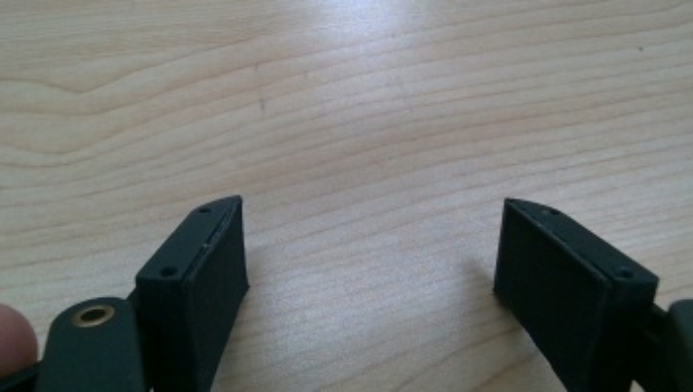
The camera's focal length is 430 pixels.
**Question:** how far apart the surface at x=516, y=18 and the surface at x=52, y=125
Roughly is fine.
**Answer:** Approximately 16cm.

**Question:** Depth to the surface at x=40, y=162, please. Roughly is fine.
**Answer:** Approximately 12cm.

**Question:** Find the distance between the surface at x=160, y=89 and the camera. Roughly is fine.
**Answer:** Approximately 14cm.

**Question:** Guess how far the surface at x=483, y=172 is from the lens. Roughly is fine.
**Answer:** Approximately 12cm.

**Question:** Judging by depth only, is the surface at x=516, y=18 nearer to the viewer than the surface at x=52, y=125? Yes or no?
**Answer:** No.

